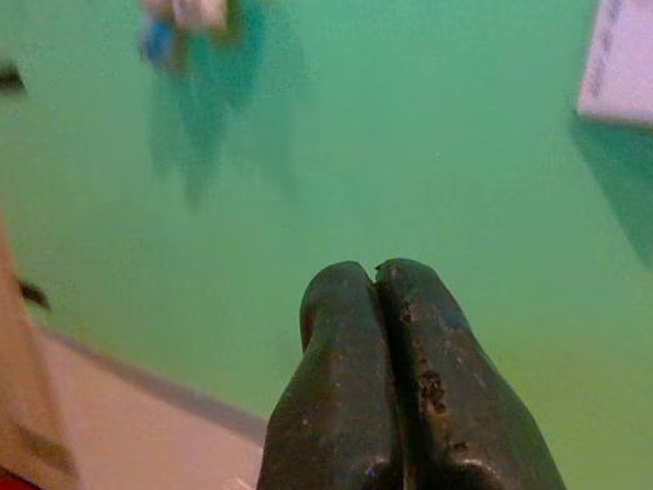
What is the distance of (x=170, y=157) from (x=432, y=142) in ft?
0.445

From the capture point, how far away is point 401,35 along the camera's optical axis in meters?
0.191

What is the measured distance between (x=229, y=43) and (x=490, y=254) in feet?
0.469

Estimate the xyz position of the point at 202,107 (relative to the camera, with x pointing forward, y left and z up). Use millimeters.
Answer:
(241, 58, 64)

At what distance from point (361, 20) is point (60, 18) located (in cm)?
16.0

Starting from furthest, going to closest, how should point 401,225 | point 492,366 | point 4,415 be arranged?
1. point 4,415
2. point 401,225
3. point 492,366

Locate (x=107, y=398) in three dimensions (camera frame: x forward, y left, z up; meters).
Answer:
(0.386, 0.166, -0.116)

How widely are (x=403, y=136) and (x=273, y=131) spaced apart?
0.061m

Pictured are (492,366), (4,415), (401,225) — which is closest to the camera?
(492,366)

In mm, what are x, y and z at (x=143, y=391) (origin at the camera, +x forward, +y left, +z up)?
(362, 129, -104)

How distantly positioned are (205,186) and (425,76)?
12.3cm

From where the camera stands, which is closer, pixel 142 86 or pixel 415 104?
pixel 415 104

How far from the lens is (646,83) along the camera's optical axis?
15.5 cm

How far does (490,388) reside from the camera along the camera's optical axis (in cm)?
6.3

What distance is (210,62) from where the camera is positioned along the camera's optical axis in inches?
9.05

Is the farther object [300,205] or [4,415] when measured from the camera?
[4,415]

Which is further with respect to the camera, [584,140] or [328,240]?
[328,240]

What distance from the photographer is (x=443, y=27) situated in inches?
7.22

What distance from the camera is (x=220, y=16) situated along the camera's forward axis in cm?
21.3

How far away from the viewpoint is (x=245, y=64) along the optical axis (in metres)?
0.223

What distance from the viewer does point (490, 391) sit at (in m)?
0.063

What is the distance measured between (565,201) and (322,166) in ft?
0.329

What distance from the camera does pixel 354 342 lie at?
0.068 metres
